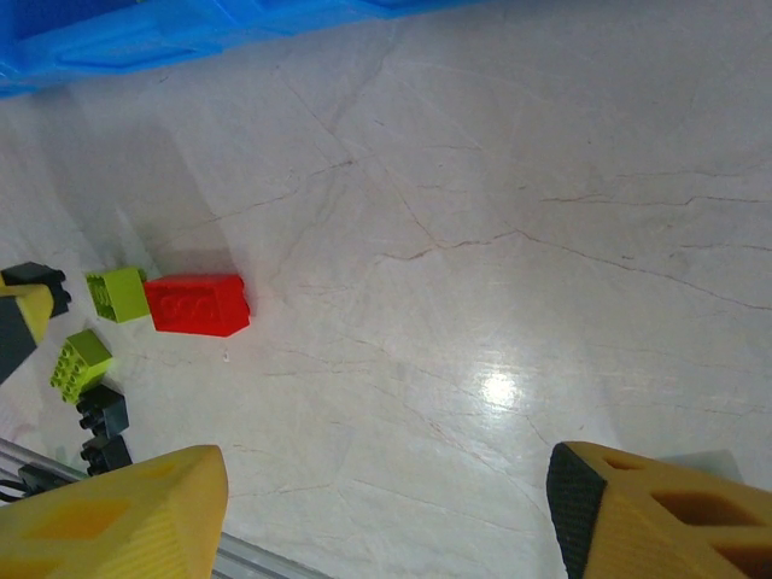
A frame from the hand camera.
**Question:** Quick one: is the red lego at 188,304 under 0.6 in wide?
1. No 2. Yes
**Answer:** 1

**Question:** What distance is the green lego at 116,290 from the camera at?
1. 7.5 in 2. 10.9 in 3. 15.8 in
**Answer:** 2

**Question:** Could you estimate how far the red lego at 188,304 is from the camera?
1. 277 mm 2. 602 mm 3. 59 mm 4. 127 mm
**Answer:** 1

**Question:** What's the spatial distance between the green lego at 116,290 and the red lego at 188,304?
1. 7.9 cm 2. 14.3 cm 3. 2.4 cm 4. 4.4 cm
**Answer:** 4

